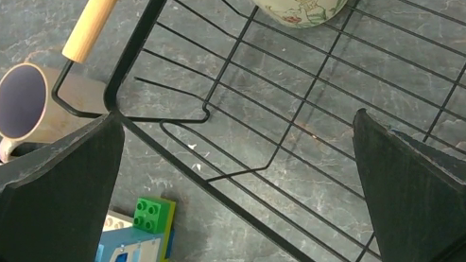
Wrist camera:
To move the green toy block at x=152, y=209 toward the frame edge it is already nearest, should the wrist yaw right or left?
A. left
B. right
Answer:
B
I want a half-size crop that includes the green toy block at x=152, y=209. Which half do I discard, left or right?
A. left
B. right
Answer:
B
